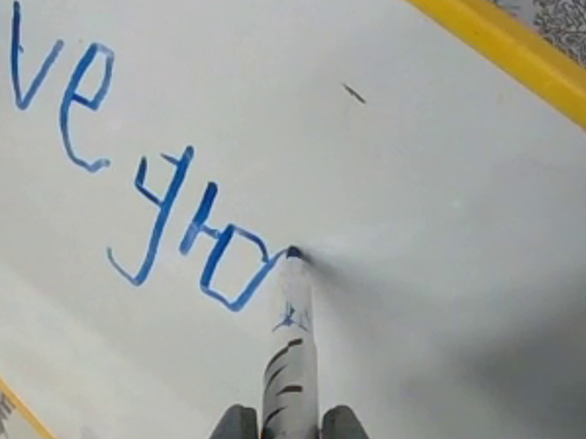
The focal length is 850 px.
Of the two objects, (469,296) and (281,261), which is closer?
(469,296)

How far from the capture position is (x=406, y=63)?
15.1cm

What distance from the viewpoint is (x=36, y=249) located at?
28.9cm

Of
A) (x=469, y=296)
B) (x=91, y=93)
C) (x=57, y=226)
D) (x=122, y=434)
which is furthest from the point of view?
(x=122, y=434)

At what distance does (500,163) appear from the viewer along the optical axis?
0.145m

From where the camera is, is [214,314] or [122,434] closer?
[214,314]

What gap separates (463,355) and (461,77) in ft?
0.184

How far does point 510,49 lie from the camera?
0.447 feet

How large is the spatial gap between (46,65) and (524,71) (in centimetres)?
14.5

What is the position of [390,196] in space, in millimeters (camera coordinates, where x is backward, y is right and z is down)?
(-165, 19, -4)

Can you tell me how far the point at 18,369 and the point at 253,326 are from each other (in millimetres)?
174

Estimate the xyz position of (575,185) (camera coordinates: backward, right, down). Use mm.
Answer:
(-136, 45, -5)

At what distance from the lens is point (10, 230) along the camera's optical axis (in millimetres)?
296

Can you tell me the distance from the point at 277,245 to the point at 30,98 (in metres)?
0.098

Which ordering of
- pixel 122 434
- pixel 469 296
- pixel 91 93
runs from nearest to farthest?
pixel 469 296, pixel 91 93, pixel 122 434

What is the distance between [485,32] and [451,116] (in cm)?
1.6

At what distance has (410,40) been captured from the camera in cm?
14.9

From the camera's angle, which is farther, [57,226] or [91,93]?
[57,226]

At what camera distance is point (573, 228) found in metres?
0.139

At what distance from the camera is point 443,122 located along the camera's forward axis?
15.0cm

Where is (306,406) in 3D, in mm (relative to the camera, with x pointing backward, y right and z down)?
(-133, 2, 30)

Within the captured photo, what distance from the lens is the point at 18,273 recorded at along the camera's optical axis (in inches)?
12.15

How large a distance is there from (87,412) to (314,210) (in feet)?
0.587
